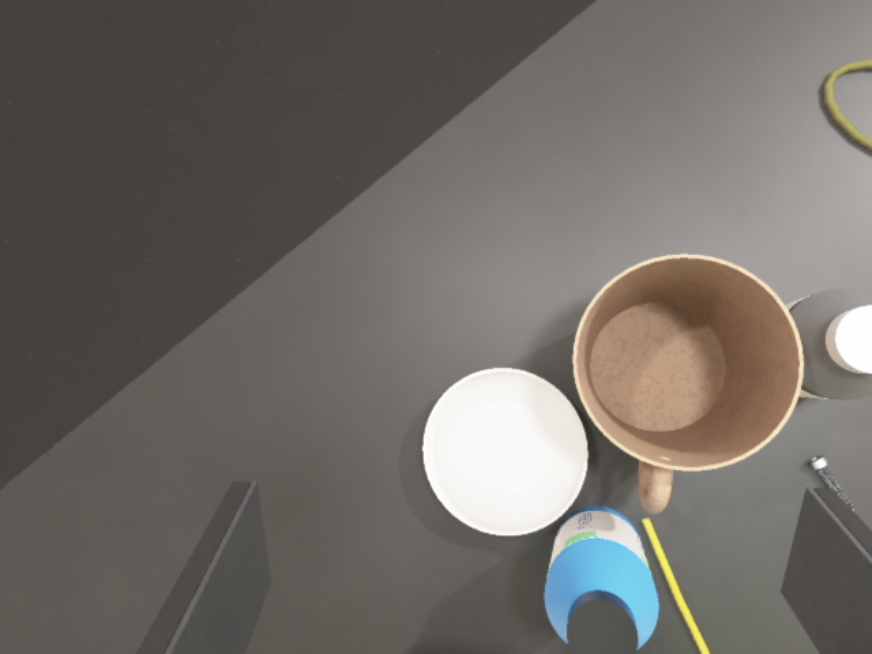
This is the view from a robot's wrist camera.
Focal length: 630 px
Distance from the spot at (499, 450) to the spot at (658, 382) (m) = 0.11
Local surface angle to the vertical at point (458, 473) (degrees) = 56
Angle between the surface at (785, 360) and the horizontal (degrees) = 89
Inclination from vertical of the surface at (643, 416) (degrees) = 90
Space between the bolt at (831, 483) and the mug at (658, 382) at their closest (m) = 0.06
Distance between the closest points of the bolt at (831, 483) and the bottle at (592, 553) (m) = 0.11
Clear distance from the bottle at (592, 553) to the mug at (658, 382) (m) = 0.02
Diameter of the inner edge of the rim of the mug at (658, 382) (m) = 0.10
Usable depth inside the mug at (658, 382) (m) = 0.12
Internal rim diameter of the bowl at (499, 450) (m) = 0.10
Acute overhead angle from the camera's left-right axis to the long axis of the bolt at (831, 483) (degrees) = 60
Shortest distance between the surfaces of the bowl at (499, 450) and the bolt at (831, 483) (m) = 0.13
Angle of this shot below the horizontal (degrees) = 75
